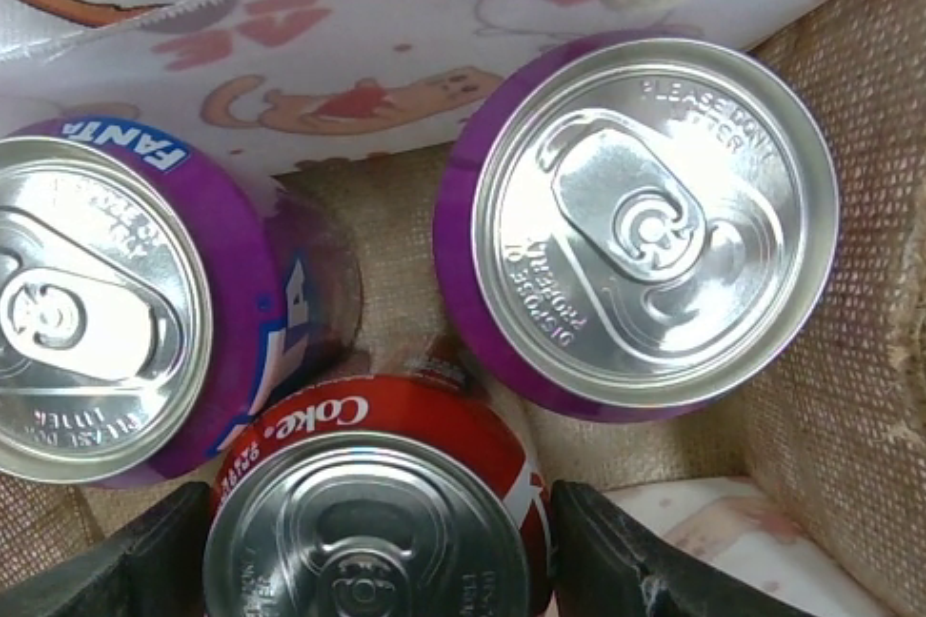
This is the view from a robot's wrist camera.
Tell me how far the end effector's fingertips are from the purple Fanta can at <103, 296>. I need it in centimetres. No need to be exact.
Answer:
6 centimetres.
